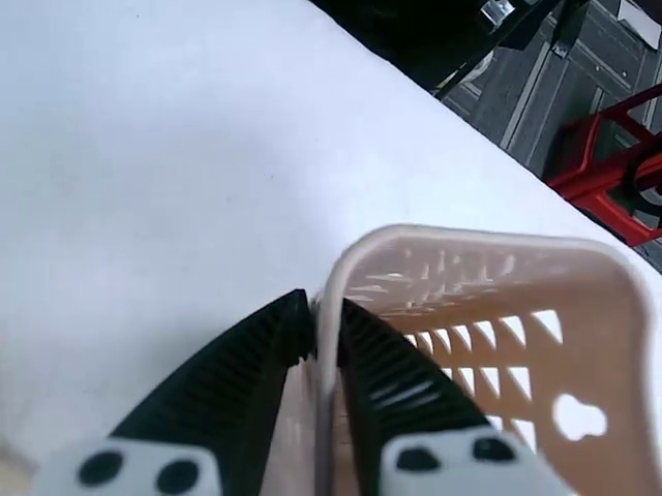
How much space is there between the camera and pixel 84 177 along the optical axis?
0.839ft

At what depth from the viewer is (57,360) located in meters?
0.216

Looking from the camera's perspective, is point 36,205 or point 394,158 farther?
point 394,158

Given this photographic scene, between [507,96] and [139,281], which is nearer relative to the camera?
[139,281]

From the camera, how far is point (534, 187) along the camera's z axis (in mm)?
346

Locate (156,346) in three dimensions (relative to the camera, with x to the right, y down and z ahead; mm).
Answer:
(-84, 53, 235)

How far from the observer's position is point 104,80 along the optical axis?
28.1 centimetres

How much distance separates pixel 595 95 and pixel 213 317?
1733mm

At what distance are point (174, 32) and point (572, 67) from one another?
65.09 inches

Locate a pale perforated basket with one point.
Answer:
(497,310)

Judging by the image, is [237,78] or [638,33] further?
[638,33]

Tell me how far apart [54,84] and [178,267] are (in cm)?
13.0

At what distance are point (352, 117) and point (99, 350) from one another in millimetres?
203

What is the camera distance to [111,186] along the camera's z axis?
25.9cm

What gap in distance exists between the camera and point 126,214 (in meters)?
0.256

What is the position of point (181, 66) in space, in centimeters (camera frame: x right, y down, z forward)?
(-9.0, -10.9, 29.5)

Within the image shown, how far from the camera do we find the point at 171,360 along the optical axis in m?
0.235

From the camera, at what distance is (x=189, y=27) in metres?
0.296
